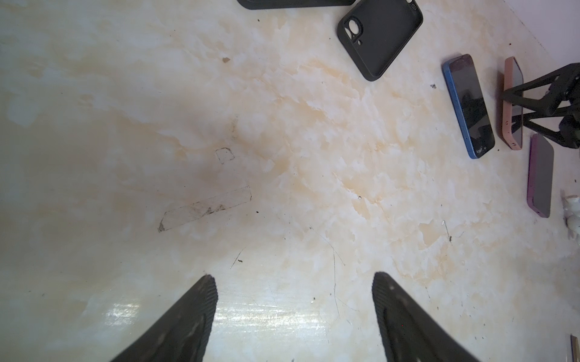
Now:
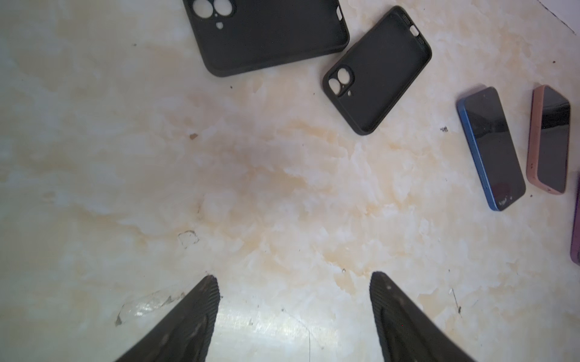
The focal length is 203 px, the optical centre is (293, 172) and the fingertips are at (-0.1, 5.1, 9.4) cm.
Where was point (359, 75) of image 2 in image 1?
[366, 28]
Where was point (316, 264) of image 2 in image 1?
[337, 189]
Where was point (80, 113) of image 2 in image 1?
[117, 21]
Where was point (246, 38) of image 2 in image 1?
out of view
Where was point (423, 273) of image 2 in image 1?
[422, 205]
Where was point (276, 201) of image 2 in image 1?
[301, 130]
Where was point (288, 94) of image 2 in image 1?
[308, 35]
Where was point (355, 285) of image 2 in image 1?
[369, 211]
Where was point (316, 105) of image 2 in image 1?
[331, 49]
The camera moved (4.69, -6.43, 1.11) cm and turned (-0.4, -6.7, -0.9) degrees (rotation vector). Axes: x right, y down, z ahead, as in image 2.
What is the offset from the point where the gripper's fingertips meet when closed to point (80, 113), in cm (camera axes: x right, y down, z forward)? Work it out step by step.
Match in image 1: (117, 21)
Lens distortion: small
With the camera's turn undone = (117, 21) rotated by (0.4, 6.7, 0.9) degrees = (156, 30)
Disparity in y = 30 − 113 = -83 px
Pixels from centre = 30 − 172 = -142 px
Depth = (focal length × move down − pixels from centre × move ahead) / disparity = (203 × (-6.43) − (-142) × 1.11) / (-83) = (-1305.29 − (-157.62)) / (-83) = -1147.67 / (-83) = 13.8 cm
Right of the camera ≈ -14.6 cm
Down from the camera ≈ -3.8 cm
Offset = (right, down, depth) − fingertips = (-14.6, -3.8, 13.8) − (-0.1, 5.1, 9.4) = (-14.5, -8.9, 4.4) cm
Between the fingers? no
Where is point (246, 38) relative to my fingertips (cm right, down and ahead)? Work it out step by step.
Match in image 1: out of view, so can't triangulate
Estimated depth ≈ 18.4 cm
Right of the camera ≈ -4.3 cm
Down from the camera ≈ -11.4 cm
Offset = (right, down, depth) − fingertips = (-4.3, -11.4, 18.4) − (-0.1, 5.1, 9.4) = (-4.2, -16.5, 9.0) cm
Between the fingers? no
